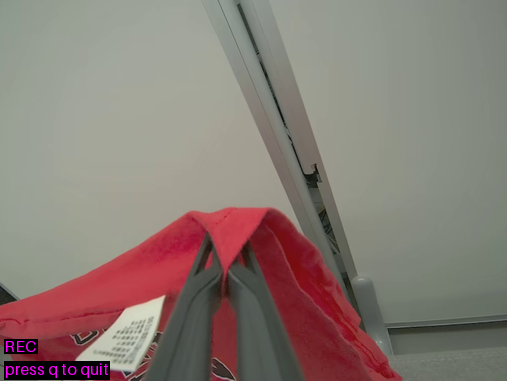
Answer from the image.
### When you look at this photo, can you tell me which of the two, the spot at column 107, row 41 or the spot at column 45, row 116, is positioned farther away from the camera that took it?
spot at column 45, row 116

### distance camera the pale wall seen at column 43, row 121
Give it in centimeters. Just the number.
45.9

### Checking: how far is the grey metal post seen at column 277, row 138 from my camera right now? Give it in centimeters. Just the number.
40.1

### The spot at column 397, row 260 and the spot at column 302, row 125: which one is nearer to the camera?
spot at column 302, row 125

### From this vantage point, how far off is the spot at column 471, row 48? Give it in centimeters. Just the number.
31.5

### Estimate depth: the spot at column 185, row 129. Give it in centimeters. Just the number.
41.9

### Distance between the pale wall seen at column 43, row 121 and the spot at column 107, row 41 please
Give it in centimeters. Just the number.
21.8

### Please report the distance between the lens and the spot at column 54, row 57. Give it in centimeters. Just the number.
40.0

